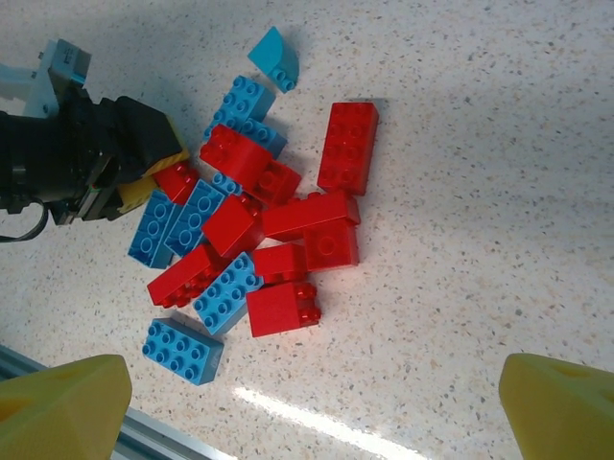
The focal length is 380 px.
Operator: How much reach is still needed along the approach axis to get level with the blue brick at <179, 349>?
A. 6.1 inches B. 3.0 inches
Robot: A. 6.1 inches
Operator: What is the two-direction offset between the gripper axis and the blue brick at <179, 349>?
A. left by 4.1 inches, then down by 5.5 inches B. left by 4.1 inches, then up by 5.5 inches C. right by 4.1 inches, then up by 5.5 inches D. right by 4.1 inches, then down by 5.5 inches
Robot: A. left by 4.1 inches, then down by 5.5 inches
